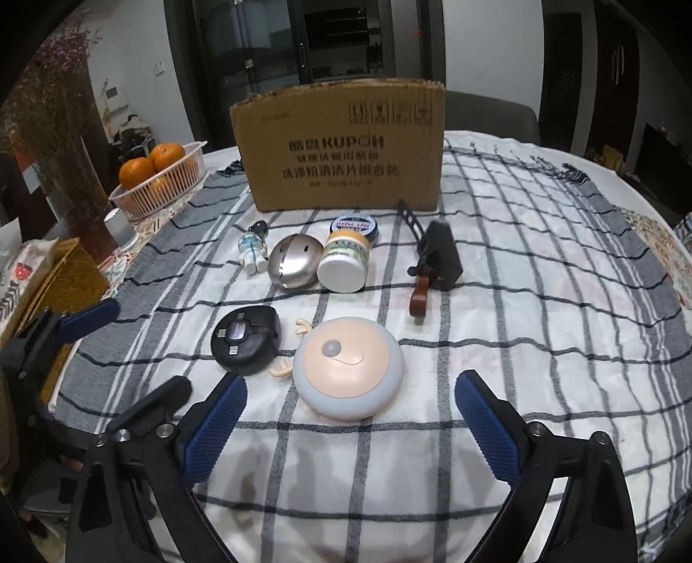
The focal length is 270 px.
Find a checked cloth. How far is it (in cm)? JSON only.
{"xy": [563, 309], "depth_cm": 18.8}
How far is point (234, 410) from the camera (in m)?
0.096
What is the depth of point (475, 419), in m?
0.088
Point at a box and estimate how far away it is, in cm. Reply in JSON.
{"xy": [349, 143], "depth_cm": 23.9}
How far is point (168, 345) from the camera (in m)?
0.205
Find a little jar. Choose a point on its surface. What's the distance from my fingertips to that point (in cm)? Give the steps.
Where the fingertips would meet: at (352, 372), depth ≈ 12.9 cm
Little jar: at (342, 270), depth ≈ 20.6 cm
Ahead = object depth − fingertip depth = 20.6 − 12.9 = 7.7 cm
Right of the fingertips ≈ -0.7 cm
Down from the fingertips ≈ -5.8 cm
Distance = √(ahead² + right² + down²) = √(7.7² + (-0.7)² + (-5.8)²) = 9.7 cm
